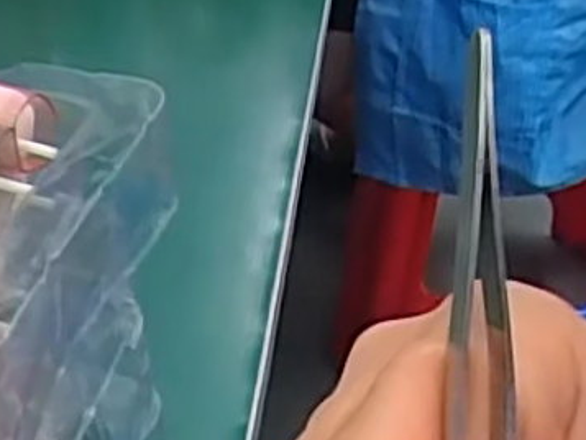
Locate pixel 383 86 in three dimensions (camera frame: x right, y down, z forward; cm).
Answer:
(9.3, -14.1, 112.6)

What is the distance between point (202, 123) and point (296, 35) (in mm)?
100

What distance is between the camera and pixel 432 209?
1275mm

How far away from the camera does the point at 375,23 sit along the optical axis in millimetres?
1128

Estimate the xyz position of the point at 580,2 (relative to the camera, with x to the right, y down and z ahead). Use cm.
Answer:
(27.4, -21.0, 104.8)

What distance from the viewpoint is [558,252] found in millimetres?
1680

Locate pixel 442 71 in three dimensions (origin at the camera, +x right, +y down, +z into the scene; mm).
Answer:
(149, -150, 1086)

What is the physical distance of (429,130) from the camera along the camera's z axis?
114.7 centimetres

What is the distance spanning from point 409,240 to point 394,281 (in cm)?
5.1

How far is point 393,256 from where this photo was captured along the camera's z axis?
1.277 m

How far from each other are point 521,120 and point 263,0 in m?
0.476

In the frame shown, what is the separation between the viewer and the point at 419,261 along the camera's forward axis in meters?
1.289

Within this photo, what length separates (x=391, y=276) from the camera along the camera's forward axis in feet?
4.214

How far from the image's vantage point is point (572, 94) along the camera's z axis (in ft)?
3.682

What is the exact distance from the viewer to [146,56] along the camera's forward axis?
0.700m
